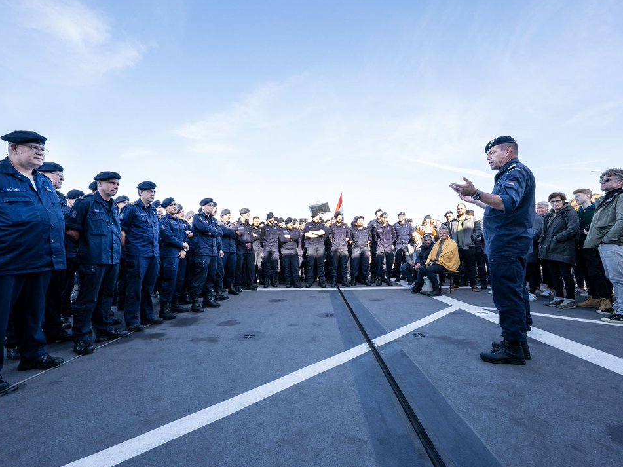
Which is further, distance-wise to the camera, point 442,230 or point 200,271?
point 442,230

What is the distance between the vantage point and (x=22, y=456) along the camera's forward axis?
1636mm

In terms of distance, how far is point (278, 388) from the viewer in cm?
236

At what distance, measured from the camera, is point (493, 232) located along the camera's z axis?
3.02m

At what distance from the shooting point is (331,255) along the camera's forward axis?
949cm

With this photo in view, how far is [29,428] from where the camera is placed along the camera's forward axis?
191 centimetres

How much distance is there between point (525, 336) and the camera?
2.86 metres

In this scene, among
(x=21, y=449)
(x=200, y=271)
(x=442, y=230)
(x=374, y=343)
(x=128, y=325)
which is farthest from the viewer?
(x=442, y=230)

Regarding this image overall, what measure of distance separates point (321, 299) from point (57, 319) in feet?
14.1

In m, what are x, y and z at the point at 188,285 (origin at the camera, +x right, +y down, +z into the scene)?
(-2.48, 1.07, 6.32)

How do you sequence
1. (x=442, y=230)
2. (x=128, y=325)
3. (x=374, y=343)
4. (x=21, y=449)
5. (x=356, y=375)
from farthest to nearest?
1. (x=442, y=230)
2. (x=128, y=325)
3. (x=374, y=343)
4. (x=356, y=375)
5. (x=21, y=449)

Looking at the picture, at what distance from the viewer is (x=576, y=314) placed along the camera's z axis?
4.94m

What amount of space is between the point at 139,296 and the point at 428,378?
3812mm

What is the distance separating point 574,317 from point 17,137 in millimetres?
7036

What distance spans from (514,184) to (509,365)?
5.29 feet

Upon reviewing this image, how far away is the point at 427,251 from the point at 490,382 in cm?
559

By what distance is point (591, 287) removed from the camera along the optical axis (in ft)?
18.8

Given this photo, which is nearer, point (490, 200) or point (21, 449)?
point (21, 449)

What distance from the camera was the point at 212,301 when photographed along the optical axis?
20.1 feet

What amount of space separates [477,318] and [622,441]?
2948 mm

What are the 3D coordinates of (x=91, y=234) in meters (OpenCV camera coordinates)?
(-2.53, 0.02, 3.61)

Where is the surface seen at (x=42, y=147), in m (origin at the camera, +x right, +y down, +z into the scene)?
(-2.44, -0.77, 2.88)

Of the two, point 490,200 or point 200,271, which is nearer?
point 490,200
